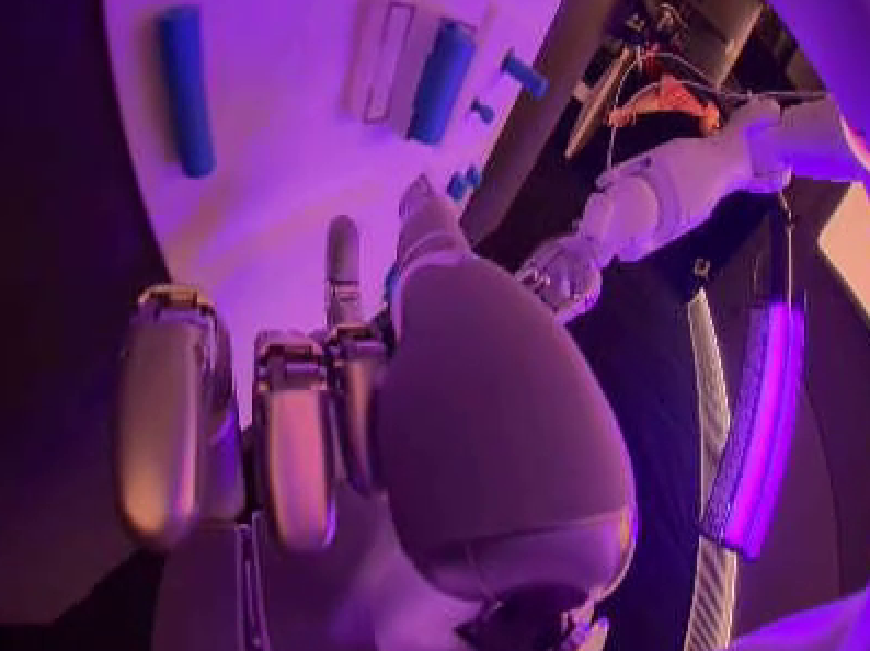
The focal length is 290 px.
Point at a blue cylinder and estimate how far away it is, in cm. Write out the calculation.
Position in the image: (448, 62)
Edge pixels: (419, 141), (461, 25)
Size in pixels = sqrt((461 - 419)^2 + (141 - 25)^2) = 123 px
True size ≈ 6.1 cm
Depth = focal length * true size / size in pixels = 290 * 6.1 / 123 = 14.4 cm
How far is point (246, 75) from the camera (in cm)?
9.4
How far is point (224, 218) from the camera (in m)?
0.127
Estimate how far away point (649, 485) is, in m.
1.018
